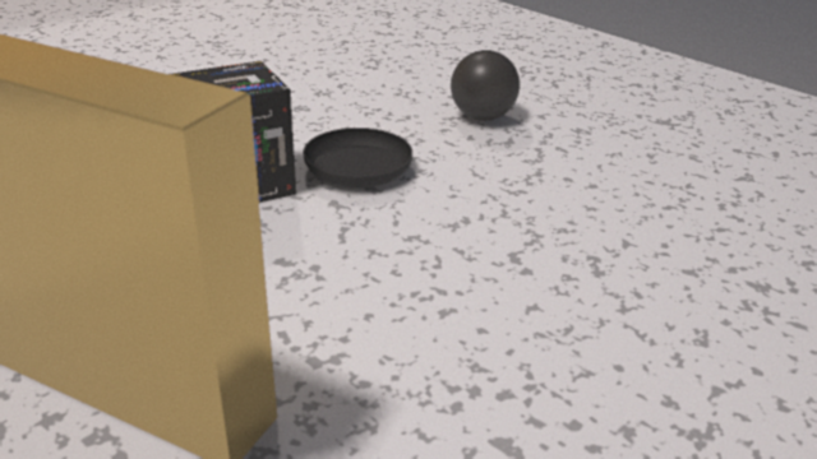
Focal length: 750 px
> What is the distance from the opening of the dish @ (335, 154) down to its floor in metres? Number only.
0.011
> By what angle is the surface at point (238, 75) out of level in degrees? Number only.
0
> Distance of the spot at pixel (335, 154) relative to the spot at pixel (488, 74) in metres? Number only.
0.126
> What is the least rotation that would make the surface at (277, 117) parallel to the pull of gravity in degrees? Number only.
0
